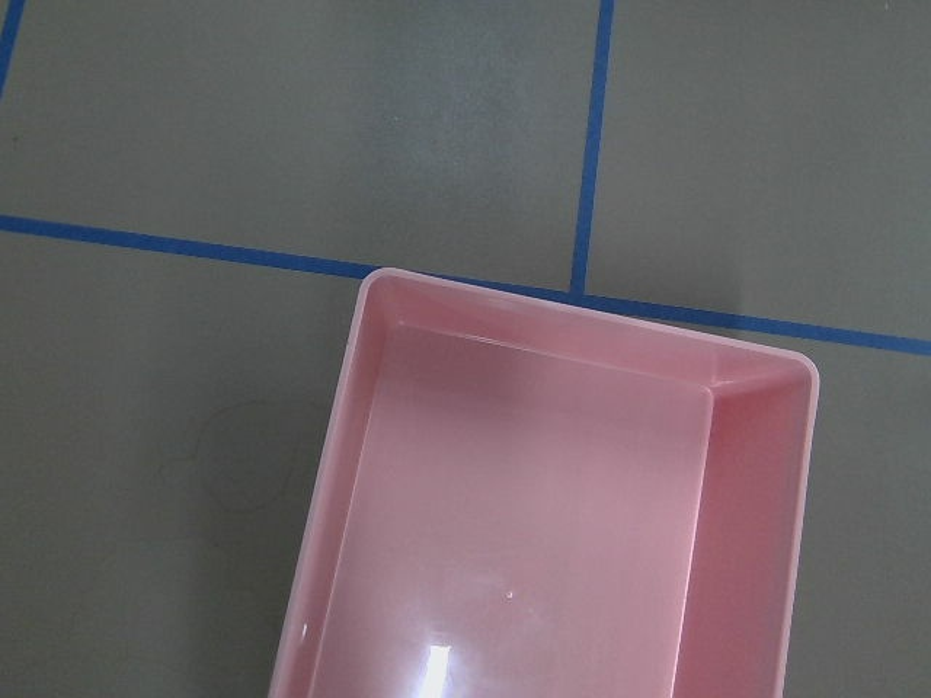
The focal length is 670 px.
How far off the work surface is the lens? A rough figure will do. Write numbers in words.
Seventeen inches
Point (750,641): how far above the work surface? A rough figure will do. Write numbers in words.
Three inches
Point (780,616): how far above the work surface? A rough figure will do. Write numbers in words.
Four inches
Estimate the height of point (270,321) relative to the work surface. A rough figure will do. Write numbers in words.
Zero inches
